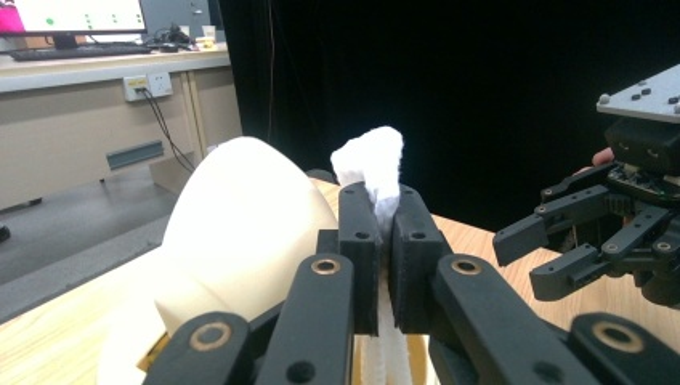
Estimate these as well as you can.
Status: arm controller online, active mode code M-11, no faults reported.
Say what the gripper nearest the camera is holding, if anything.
It is holding a piece of soft white material that looks like tissue or cloth.

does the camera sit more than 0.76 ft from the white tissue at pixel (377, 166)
Nope.

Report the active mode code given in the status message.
M-11

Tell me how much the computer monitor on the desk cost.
Can't tell from the photo

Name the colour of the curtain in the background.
Black

